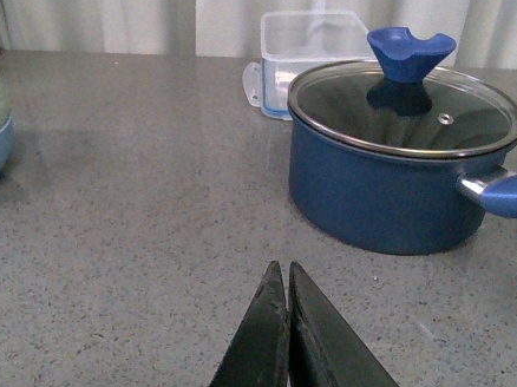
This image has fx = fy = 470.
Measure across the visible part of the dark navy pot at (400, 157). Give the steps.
Physical span ≈ 14.7 cm
Edge pixels: (447, 37), (450, 248)
Span in the image = √((450 − 447)² + (248 − 37)²) = 211 px
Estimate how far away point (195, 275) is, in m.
0.32
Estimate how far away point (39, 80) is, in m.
0.64
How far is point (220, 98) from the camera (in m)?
0.58
